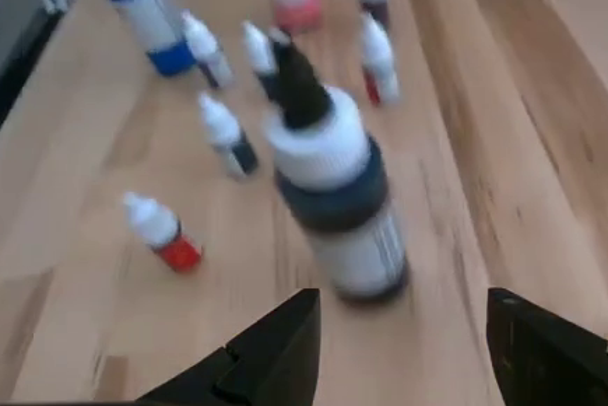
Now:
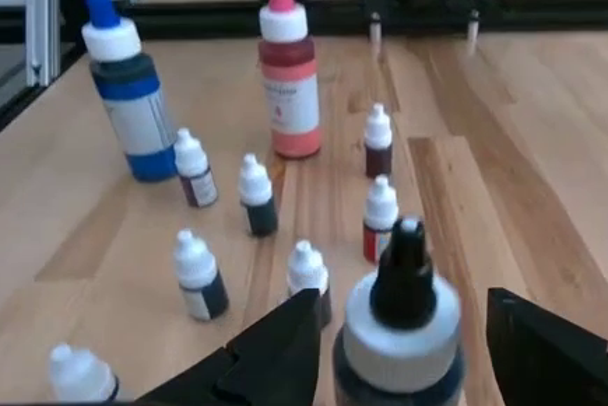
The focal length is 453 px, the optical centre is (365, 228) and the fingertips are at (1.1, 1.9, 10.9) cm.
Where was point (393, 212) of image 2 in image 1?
[385, 51]
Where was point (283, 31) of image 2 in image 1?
out of view
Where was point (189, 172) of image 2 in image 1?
[204, 57]
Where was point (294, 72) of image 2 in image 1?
out of view
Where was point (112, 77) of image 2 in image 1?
out of view
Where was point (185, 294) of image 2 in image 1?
[219, 157]
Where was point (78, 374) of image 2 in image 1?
[147, 214]
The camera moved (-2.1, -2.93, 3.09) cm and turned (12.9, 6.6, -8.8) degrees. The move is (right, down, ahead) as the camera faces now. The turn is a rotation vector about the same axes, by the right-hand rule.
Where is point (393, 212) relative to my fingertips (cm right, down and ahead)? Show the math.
Same point in image 1: (385, 51)
Lens distortion: small
With the camera's turn undone = (385, 51) rotated by (-12.9, -6.6, 8.8) degrees = (351, 162)
Shift in y = 162 - 212 = -50 px
Pixels from centre = 162 - 228 = -66 px
Depth = (focal length * move down - pixels from centre * move ahead) / shift = (453 * (-2.93) - (-66) * 3.09) / (-50) = (-1327.29 - (-203.94)) / (-50) = -1123.35 / (-50) = 22.5 cm
Right of the camera = (x - centre x) * depth / focal length = (393 - 365) * 22.5 / 453 = 1.4 cm
Down from the camera = (y - centre y) * depth / focal length = (212 - 228) * 22.5 / 453 = -0.8 cm
Offset = (right, down, depth) - fingertips = (1.4, -0.8, 22.5) - (1.1, 1.9, 10.9) = (0.3, -2.7, 11.6) cm
Is that point where the fingertips would close? no
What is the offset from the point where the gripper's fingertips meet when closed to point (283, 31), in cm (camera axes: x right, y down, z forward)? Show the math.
Same point in image 1: out of view, so can't triangulate
Depth: about 26.3 cm
Right of the camera = (x - centre x) * depth / focal length = (283 - 365) * 26.3 / 453 = -4.8 cm
Down from the camera = (y - centre y) * depth / focal length = (31 - 228) * 26.3 / 453 = -11.4 cm
Offset = (right, down, depth) - fingertips = (-4.8, -11.4, 26.3) - (1.1, 1.9, 10.9) = (-5.9, -13.3, 15.4) cm
Is that point where the fingertips would close? no
